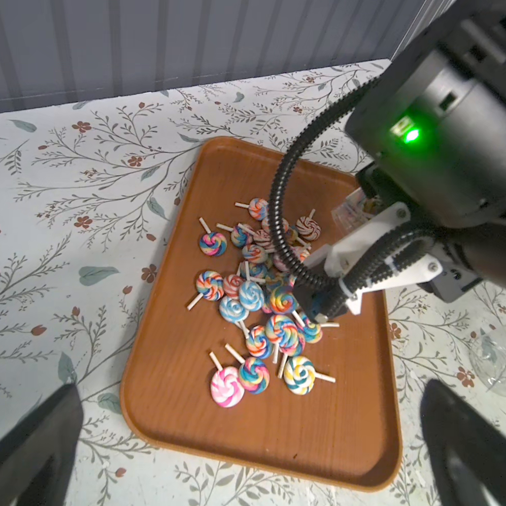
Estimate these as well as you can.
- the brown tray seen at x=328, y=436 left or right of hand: Right.
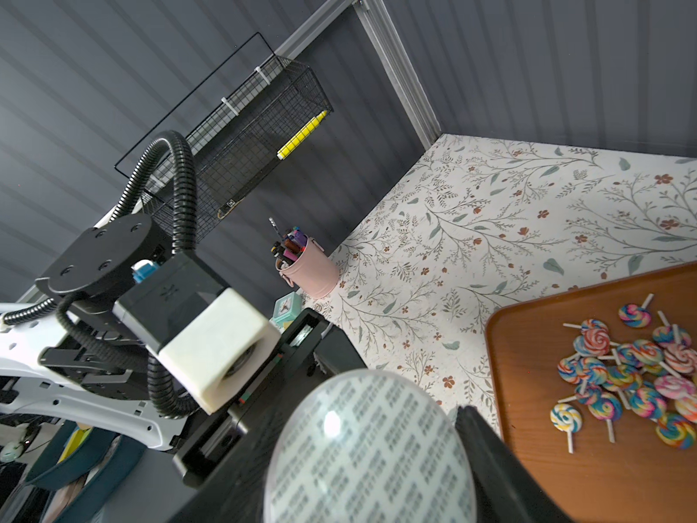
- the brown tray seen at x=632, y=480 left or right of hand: Right.
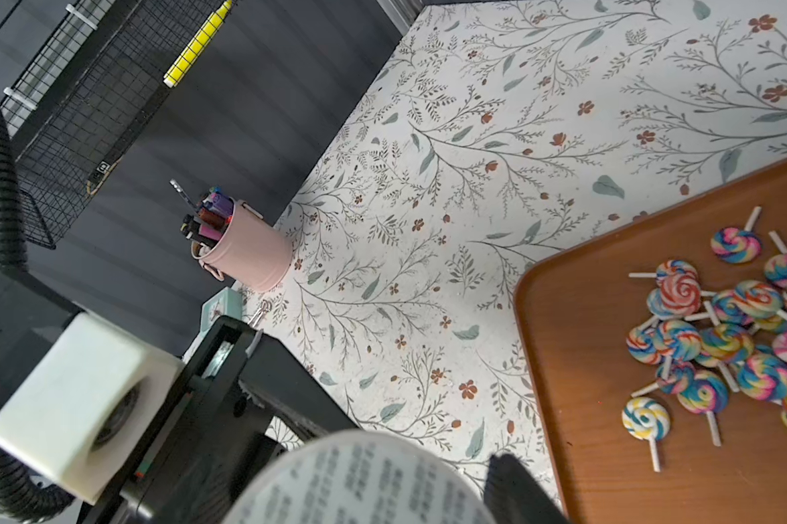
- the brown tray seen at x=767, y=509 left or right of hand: Right.
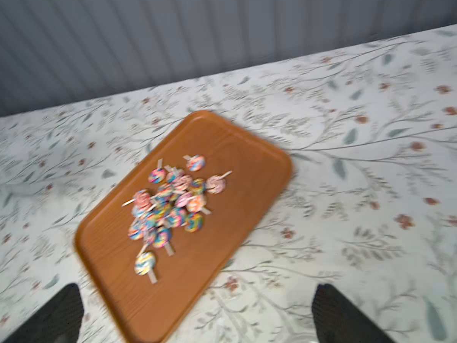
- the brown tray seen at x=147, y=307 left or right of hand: Left.
